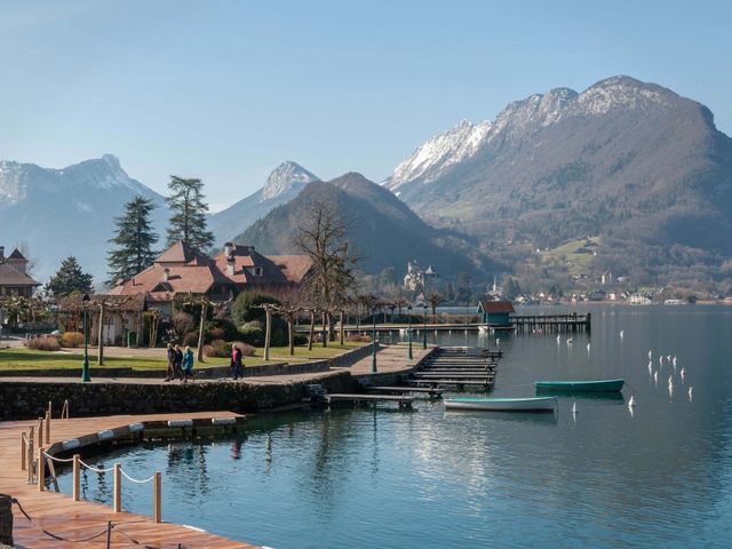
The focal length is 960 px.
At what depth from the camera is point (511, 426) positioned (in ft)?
191

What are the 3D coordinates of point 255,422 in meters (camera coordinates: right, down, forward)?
(-6.35, 8.52, 55.25)

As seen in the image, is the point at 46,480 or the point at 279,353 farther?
the point at 279,353

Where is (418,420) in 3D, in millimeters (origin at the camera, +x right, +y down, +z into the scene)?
(3224, 9034, 59500)

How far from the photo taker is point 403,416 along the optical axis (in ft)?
199

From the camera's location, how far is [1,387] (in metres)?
50.1

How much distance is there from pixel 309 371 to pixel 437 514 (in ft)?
112

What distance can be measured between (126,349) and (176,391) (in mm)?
24239

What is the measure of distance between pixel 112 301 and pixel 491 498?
151 feet

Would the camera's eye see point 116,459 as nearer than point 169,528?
No

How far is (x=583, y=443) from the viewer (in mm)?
53000

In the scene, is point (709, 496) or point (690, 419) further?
point (690, 419)

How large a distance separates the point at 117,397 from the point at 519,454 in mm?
21997

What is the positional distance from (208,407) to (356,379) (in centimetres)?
1666

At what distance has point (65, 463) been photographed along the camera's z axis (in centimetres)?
4162

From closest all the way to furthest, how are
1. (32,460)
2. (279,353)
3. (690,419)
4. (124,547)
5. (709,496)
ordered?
(124,547) → (32,460) → (709,496) → (690,419) → (279,353)

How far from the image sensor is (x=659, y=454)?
50.0m

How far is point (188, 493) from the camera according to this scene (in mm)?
39094

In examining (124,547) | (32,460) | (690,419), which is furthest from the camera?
(690,419)

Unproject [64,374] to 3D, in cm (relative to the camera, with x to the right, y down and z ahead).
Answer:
(-1785, 593, 5688)

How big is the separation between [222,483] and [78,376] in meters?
19.1

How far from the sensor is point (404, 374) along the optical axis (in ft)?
248

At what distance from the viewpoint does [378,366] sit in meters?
79.6
